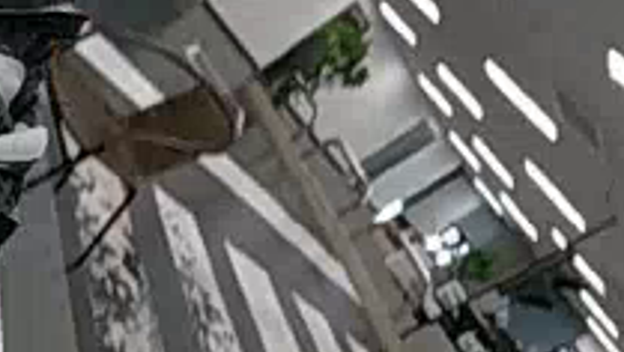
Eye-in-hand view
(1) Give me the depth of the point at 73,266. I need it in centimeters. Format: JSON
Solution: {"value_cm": 218.0}
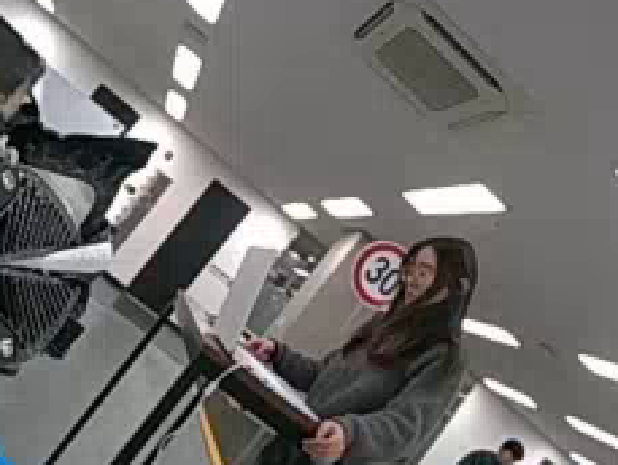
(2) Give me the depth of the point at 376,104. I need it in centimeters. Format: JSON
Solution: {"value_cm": 412.5}
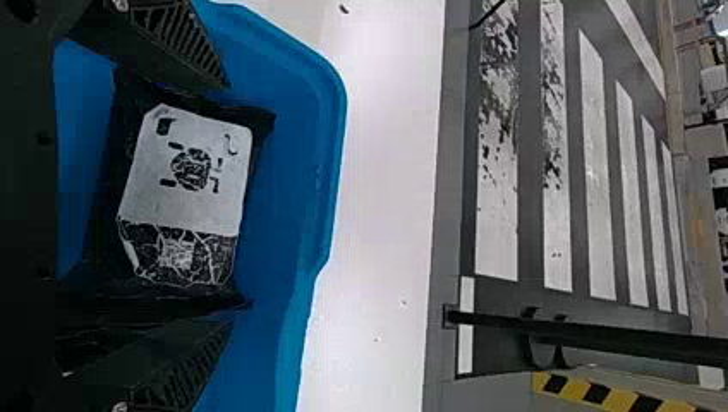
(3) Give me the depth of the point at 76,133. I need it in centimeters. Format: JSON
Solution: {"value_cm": 19.3}
